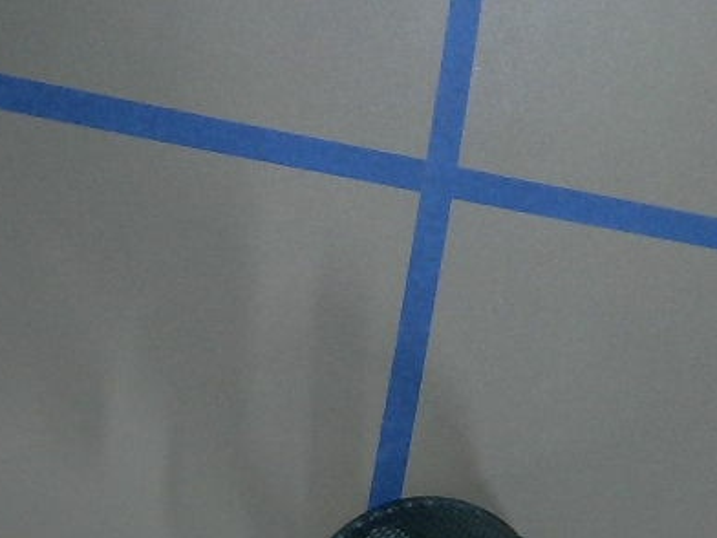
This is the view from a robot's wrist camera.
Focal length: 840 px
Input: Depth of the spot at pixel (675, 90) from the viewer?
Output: Around 28.1 centimetres.
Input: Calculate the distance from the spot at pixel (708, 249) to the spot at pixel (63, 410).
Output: Around 20.8 centimetres.
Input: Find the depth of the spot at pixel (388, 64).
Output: Around 26.2 centimetres.
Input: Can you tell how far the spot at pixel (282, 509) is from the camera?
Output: Around 24.9 centimetres.
